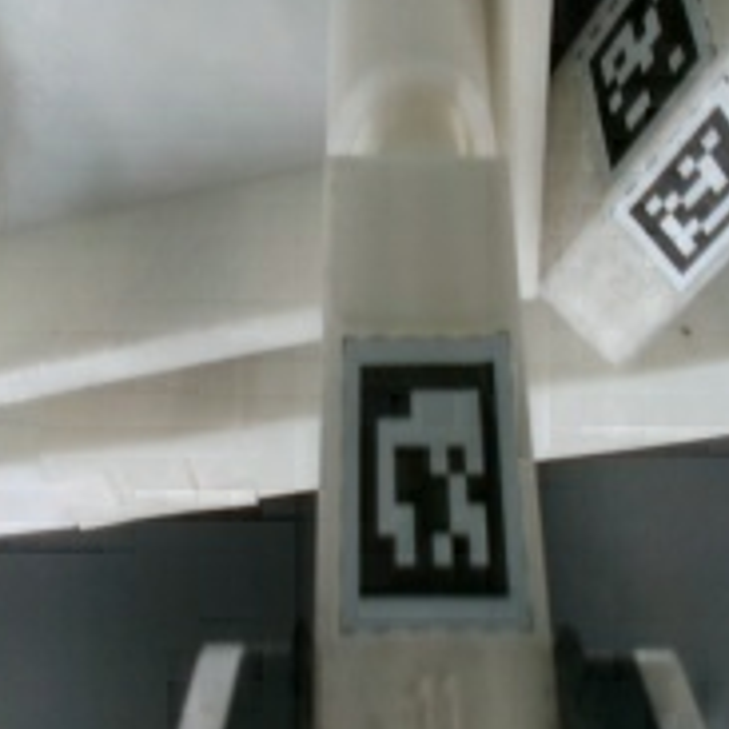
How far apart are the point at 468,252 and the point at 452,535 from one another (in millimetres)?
29

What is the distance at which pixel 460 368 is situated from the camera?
7.5cm

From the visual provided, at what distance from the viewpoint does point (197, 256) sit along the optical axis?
152mm

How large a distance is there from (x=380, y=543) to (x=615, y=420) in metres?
0.110

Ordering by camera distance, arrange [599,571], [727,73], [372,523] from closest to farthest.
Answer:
1. [372,523]
2. [727,73]
3. [599,571]

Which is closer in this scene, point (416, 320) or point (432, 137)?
point (416, 320)

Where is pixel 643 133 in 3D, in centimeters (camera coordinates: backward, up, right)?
(-12.0, 2.5, 5.4)

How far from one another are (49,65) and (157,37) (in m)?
0.024

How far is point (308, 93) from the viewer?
0.474 feet

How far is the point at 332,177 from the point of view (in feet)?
0.309

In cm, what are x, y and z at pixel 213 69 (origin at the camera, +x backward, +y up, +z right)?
(-14.1, 3.7, -3.3)

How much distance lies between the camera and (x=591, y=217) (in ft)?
0.418

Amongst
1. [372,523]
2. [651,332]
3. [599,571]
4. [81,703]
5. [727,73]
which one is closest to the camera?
[372,523]

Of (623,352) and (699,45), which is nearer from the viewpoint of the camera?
(699,45)

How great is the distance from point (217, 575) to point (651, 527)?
6.96 inches

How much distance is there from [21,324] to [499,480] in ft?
0.411

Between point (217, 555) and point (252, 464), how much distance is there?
9.5 centimetres

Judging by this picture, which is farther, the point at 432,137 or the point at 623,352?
the point at 623,352

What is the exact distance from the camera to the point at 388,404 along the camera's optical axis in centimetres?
7.4

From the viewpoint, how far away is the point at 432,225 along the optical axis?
3.59 inches

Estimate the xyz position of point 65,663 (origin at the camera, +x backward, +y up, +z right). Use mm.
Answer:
(-299, -77, -137)

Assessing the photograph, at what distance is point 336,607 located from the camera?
0.068 meters

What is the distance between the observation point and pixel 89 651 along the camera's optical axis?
11.54 inches
